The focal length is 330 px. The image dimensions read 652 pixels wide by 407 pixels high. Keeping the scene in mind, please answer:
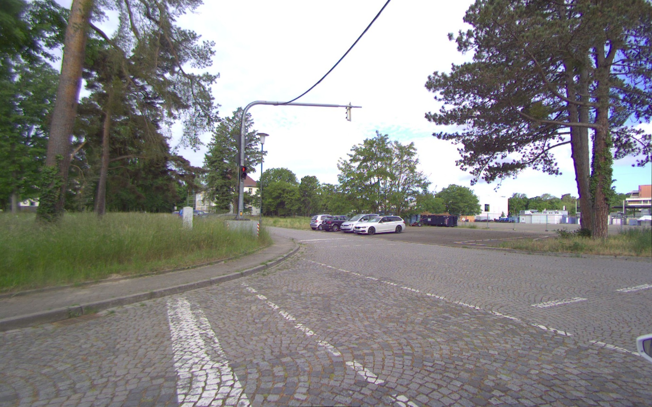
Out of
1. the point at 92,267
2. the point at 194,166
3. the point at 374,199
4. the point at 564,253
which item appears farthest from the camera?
the point at 374,199

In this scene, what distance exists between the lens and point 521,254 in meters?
13.0

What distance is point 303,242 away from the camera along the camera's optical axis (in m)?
17.4

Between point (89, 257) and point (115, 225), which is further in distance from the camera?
point (115, 225)

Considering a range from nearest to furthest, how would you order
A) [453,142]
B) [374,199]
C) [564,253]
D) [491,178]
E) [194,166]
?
[564,253] → [453,142] → [491,178] → [194,166] → [374,199]

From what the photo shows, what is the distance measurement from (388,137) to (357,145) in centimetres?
386

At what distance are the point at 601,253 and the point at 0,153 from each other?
75920 millimetres

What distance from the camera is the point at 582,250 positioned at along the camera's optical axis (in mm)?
13916

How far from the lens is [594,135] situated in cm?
1718

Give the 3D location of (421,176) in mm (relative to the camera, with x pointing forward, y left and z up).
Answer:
(41076, -11450, 3448)

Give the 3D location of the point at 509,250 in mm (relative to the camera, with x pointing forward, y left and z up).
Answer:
(14673, -7954, -1869)

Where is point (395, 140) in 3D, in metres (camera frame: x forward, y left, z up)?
(40.32, -8.04, 7.56)

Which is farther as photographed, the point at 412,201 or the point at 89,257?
the point at 412,201

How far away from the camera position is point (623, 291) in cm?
662

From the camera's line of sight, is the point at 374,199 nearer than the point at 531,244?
No

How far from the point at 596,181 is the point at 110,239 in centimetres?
2128

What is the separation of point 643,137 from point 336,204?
85.6ft

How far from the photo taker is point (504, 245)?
15.6 metres

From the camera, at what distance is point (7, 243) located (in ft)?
20.5

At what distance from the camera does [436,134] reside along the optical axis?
764 inches

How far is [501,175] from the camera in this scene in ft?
78.3

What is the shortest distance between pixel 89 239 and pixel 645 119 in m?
25.7

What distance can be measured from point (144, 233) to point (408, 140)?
37363 mm
